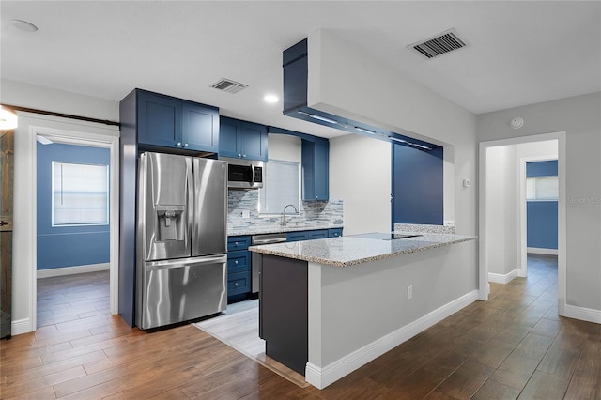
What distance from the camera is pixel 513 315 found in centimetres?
379

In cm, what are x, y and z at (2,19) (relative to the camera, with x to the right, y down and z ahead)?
(-196, -119, 218)

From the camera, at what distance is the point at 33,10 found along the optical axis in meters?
2.08

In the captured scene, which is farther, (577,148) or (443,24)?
(577,148)

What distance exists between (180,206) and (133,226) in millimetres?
523

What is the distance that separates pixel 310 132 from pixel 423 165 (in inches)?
80.7

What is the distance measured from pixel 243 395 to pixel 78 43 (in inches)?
111

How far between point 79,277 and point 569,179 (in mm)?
7419

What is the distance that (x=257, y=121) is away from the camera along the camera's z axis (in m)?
4.80

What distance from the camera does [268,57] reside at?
9.01 feet

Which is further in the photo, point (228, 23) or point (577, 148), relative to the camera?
point (577, 148)

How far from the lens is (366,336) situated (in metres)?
2.67

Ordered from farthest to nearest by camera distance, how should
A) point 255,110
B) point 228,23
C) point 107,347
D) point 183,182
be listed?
point 255,110 > point 183,182 > point 107,347 > point 228,23

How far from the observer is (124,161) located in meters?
3.75

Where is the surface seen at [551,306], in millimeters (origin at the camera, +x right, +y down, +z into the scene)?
(3101, 1316, 4094)

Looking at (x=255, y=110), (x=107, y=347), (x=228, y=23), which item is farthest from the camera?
(x=255, y=110)

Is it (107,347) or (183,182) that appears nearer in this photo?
(107,347)

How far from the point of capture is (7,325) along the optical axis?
10.3ft

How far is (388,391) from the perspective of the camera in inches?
88.1

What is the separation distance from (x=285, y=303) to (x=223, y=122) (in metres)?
2.81

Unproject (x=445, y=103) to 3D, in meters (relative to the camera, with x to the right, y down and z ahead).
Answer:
(1.68, -1.11, 3.84)

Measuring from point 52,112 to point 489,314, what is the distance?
528 cm

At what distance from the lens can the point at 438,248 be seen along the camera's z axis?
3617 millimetres
